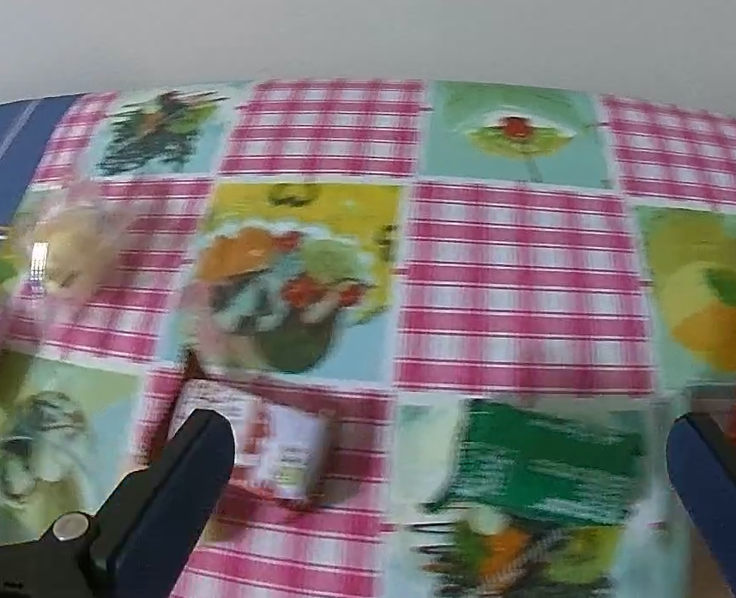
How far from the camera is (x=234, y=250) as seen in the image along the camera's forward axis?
281 mm

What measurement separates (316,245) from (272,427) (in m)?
0.106

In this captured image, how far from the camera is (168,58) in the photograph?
1.169 ft

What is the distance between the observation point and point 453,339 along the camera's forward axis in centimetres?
24.3

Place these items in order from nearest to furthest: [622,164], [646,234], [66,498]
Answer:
[66,498]
[646,234]
[622,164]

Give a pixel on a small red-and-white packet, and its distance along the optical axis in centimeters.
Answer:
(277, 439), 20.3 centimeters

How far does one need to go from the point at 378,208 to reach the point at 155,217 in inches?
5.43

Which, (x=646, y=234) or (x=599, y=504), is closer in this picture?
(x=599, y=504)

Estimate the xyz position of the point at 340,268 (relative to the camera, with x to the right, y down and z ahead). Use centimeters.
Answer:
(-1.4, -1.6, 26.8)

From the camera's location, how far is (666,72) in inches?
11.99

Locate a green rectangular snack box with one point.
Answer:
(544, 465)

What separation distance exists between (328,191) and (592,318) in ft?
0.522

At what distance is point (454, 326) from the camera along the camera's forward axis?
0.807 feet

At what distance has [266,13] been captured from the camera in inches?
12.68

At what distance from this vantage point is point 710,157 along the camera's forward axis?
0.935ft

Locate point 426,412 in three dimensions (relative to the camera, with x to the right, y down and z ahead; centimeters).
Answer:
(2.5, 5.0, 22.8)

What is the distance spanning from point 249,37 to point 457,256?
0.732ft

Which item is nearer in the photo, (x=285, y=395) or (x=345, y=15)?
(x=285, y=395)

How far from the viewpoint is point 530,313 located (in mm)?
244
